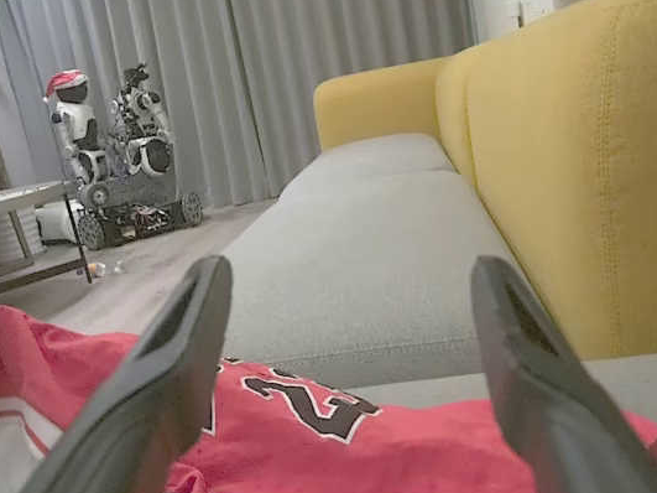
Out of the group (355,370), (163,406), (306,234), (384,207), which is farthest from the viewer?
(384,207)

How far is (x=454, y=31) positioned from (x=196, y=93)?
163.9 cm

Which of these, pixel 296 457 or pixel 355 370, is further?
pixel 355 370

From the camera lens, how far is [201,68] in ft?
12.472

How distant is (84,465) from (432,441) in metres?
0.283

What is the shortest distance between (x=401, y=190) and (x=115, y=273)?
1.757m

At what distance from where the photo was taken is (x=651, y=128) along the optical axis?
536 millimetres

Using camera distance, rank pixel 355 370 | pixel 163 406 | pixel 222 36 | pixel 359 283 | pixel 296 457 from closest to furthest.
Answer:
pixel 163 406
pixel 296 457
pixel 355 370
pixel 359 283
pixel 222 36

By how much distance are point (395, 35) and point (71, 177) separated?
2.118 metres

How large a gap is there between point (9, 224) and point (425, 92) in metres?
2.321

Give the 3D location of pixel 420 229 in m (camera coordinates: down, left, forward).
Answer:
(-0.028, -0.154, 1.021)

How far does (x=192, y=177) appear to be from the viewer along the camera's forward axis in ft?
13.004

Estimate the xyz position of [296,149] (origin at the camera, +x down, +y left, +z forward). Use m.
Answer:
(-0.619, 0.203, 3.869)

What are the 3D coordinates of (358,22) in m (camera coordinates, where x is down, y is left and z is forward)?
(-1.350, -0.180, 3.635)

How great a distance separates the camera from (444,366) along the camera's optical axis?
2.178ft

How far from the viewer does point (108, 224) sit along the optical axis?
11.209 feet

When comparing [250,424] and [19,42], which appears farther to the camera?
[19,42]

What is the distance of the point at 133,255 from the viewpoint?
3.013 meters

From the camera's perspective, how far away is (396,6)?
11.772ft

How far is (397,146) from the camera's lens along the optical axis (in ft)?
7.813

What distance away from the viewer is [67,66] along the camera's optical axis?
12.737 feet

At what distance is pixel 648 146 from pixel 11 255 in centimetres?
350.3

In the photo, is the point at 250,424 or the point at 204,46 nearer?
the point at 250,424
